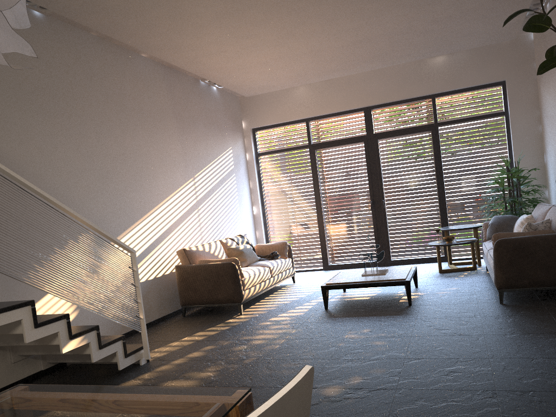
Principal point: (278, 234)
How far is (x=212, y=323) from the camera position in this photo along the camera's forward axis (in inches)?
228

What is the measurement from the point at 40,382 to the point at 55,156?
86.3 inches

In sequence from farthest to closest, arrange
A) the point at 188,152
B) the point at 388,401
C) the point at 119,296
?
1. the point at 188,152
2. the point at 119,296
3. the point at 388,401

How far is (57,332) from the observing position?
3575 mm

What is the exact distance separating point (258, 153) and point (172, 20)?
14.5 feet

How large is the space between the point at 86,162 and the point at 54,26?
1423 millimetres

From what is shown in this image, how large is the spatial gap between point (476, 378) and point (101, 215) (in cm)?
415

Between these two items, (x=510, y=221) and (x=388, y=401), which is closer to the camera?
(x=388, y=401)

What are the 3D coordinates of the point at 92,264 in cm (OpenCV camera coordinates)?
(-150, 24, 388)

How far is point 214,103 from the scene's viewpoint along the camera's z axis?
329 inches

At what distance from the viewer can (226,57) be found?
6.60 m

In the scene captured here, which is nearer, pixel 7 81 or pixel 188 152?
pixel 7 81

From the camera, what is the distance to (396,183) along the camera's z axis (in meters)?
8.70

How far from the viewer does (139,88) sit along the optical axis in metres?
6.33

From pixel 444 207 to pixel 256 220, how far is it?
353cm

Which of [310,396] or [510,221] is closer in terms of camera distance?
[310,396]

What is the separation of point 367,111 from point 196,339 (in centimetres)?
547

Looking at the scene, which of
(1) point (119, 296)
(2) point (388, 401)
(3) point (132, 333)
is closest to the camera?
(2) point (388, 401)

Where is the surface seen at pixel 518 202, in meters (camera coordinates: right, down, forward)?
(3.50, -0.48, 7.00)

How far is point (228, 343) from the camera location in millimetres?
4819

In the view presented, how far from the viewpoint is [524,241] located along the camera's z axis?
488 cm

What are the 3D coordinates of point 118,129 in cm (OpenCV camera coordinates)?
(-194, -128, 585)

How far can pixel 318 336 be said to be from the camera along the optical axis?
4670 millimetres
